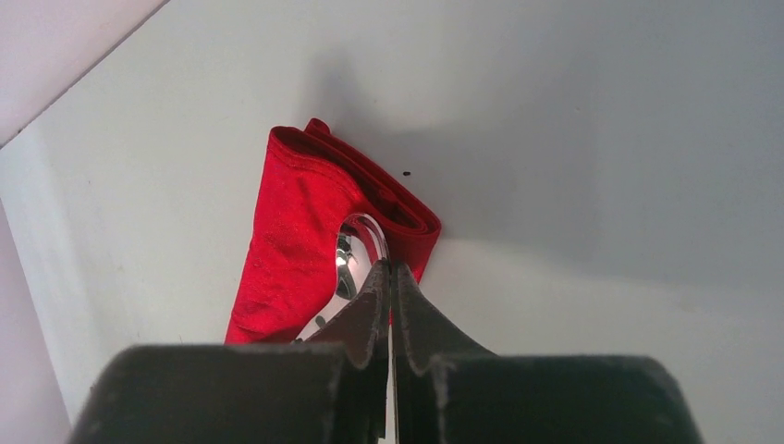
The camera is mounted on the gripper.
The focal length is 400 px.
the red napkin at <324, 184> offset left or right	2.6 centimetres to the left
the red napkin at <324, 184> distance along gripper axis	2.9 centimetres
